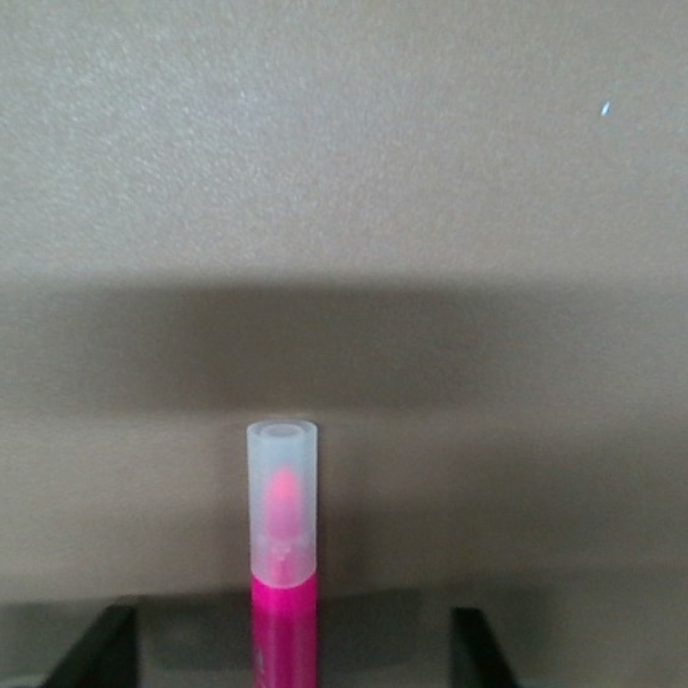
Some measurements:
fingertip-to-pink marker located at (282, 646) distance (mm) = 16
